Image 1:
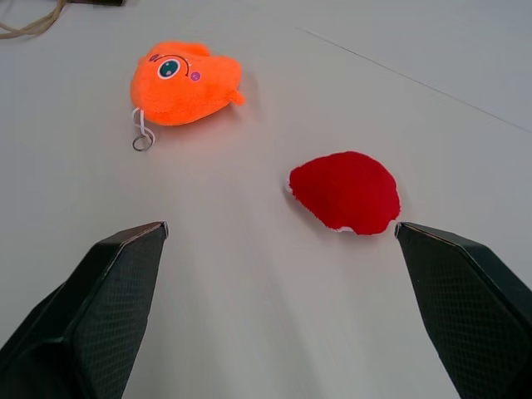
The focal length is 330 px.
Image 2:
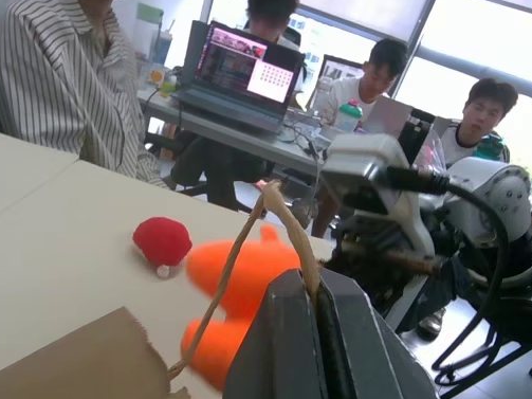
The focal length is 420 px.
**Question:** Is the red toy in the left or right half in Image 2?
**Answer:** left

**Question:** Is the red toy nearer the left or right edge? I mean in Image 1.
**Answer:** right

